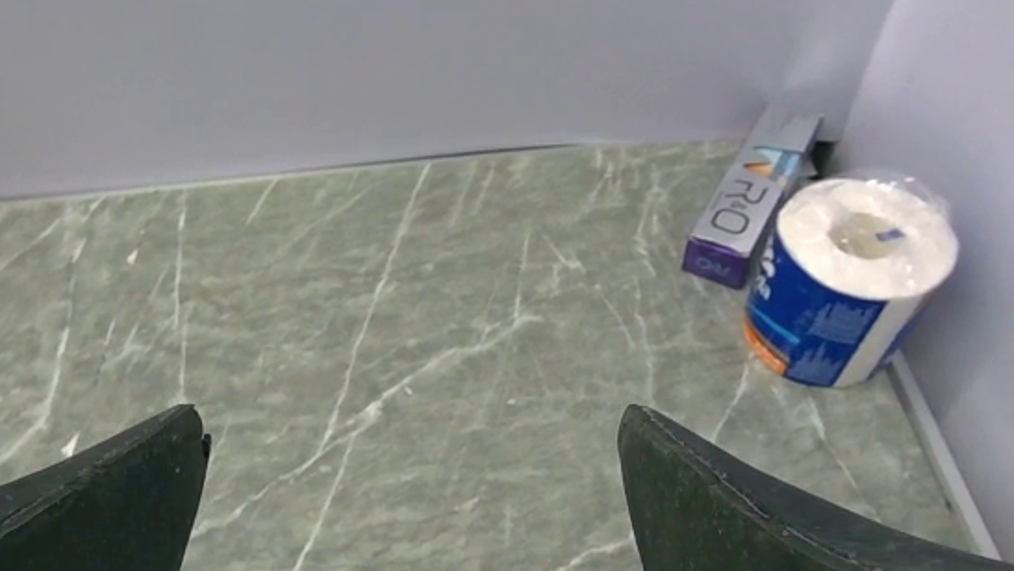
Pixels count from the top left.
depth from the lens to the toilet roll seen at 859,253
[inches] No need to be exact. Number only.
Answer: 18
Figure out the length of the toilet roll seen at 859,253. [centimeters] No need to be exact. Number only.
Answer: 15
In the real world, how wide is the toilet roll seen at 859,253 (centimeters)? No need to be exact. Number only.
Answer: 10
